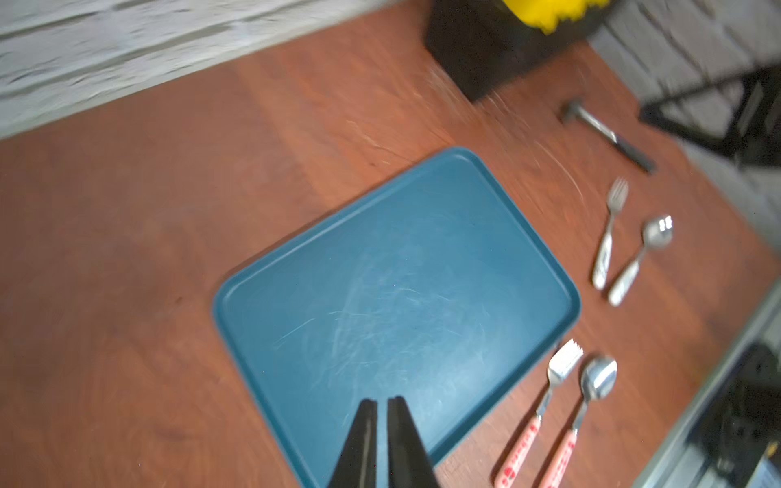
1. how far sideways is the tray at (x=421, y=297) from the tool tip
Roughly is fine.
0.04 meters to the right
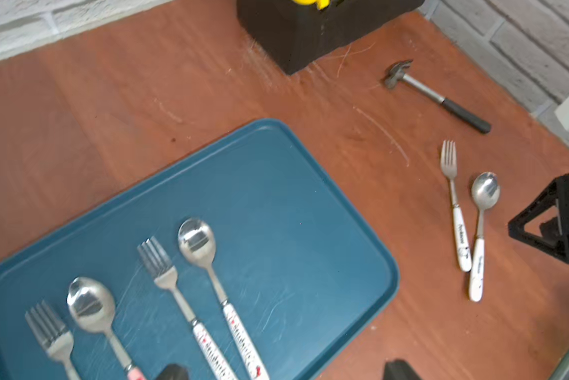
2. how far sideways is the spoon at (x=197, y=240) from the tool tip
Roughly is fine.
0.10 meters to the left
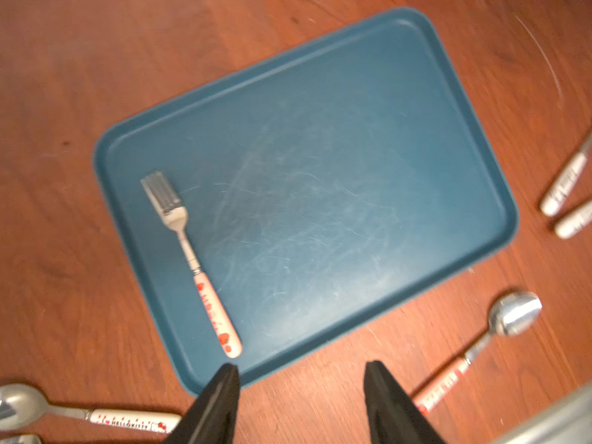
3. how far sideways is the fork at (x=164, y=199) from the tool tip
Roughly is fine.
0.14 meters to the left
